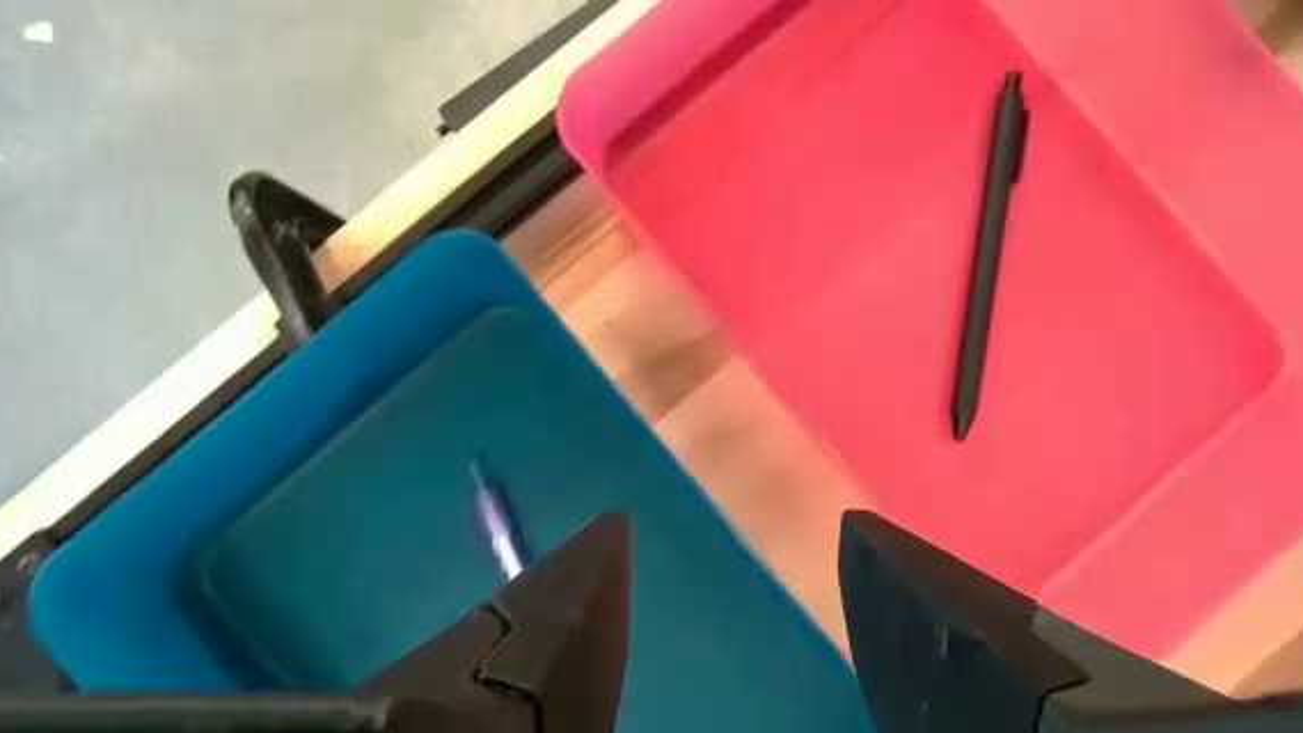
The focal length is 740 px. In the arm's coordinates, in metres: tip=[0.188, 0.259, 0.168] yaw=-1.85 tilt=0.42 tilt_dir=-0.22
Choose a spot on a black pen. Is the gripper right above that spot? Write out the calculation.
Black pen: at (1008, 129)
Going straight down, the gripper lands at: (720, 499)
Gap right in the image ≈ 0.113 m
Gap up in the image ≈ 0.144 m
Image right, in the arm's axes = (cos(yaw), sin(yaw)) = (cos(-1.85), sin(-1.85)) = (-0.276, -0.961)
Image up, in the arm's axes = (-sin(yaw), cos(yaw)) = (0.961, -0.276)
Move = gap right * image right + gap up * image up = 0.113 * (-0.276, -0.961) + 0.144 * (0.961, -0.276) = (0.107, -0.148) m
Target = tip + move = (0.188, 0.259) + (0.107, -0.148) = (0.295, 0.111) m
Length of the move = sqrt(0.107^2 + (-0.148)^2) = 0.183 m
Lined up (within 0.02 m)? 0.183 >= 0.02, so no
